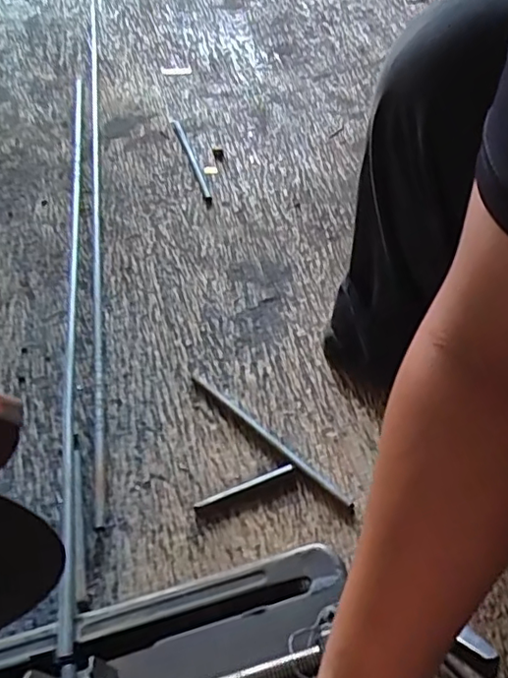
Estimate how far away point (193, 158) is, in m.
1.021
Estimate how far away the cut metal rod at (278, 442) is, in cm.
67.2
